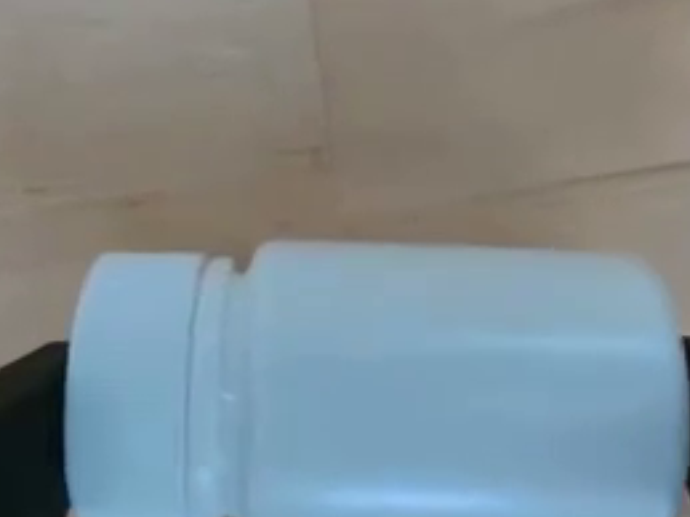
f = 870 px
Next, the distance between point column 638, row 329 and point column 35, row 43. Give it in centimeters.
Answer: about 9.0 cm
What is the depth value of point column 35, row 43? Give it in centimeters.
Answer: about 12.3 cm
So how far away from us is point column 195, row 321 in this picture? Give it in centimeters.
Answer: about 10.1 cm
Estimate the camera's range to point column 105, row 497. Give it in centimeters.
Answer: about 10.0 cm
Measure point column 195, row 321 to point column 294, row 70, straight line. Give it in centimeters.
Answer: about 4.4 cm
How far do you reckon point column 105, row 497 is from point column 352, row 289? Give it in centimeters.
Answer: about 3.8 cm
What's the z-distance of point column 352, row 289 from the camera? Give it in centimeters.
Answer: about 10.1 cm
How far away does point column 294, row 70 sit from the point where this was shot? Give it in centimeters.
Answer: about 12.6 cm
